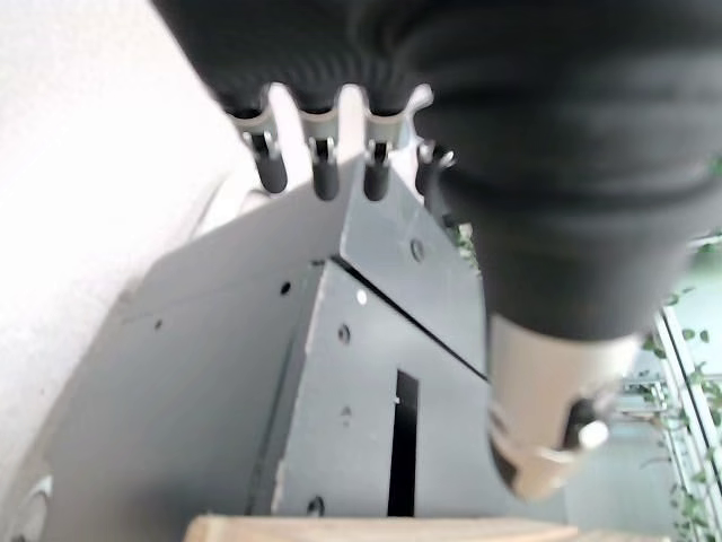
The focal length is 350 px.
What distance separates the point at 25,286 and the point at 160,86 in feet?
1.52

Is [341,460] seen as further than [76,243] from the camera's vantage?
No

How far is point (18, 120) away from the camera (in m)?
0.49

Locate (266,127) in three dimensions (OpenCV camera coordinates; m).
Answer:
(-0.034, -0.055, 0.119)

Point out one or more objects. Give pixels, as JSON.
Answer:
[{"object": "platform", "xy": [226, 373]}]

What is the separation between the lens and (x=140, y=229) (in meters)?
0.59

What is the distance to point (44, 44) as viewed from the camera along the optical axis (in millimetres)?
537

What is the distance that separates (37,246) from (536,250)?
2.056 ft

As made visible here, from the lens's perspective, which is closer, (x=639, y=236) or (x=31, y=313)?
(x=639, y=236)

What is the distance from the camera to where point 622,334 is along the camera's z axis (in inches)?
2.64

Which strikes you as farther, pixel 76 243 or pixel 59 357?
pixel 76 243

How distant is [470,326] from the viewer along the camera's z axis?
1.395 ft

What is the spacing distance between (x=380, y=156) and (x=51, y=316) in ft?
1.75

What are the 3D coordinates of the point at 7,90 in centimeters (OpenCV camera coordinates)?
(-50.5, -28.0, 48.4)

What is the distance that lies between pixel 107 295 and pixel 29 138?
0.24 metres

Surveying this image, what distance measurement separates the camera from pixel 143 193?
609 mm

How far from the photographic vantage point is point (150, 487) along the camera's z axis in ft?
0.72

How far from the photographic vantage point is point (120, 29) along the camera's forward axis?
65.1 centimetres
